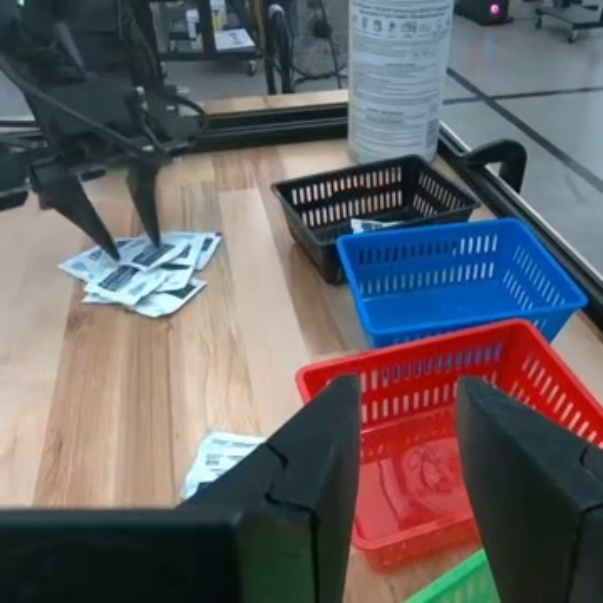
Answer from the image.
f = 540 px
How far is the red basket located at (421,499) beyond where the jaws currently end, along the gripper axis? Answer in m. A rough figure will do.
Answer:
~0.15 meters
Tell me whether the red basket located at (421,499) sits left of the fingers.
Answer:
no
